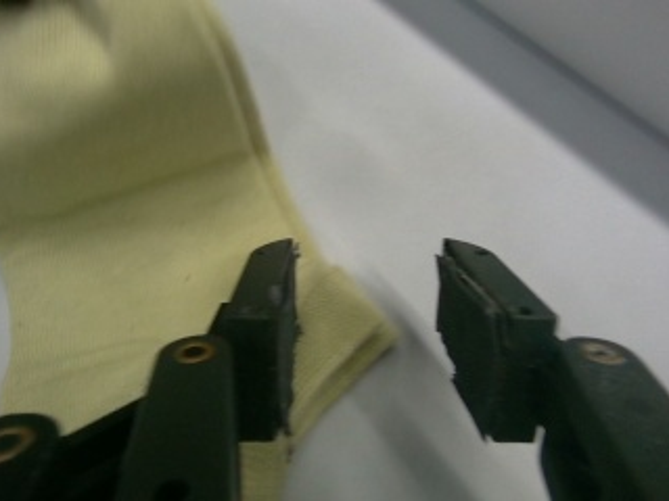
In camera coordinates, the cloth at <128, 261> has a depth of 11.4 centimetres.
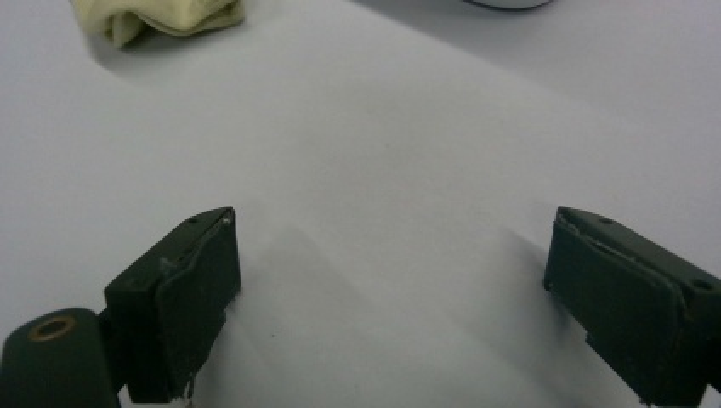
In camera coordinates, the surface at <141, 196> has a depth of 11.7 centimetres.
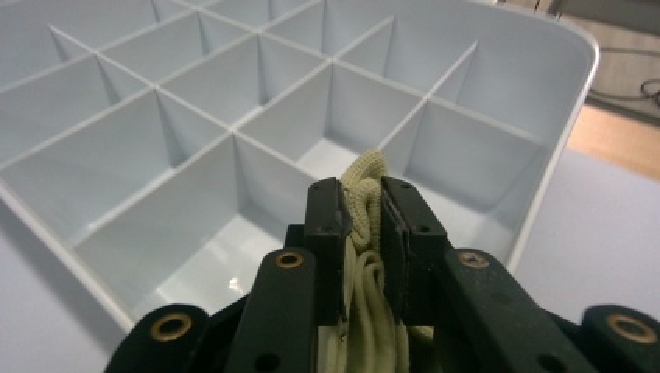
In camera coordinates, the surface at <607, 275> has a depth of 17.7 centimetres.
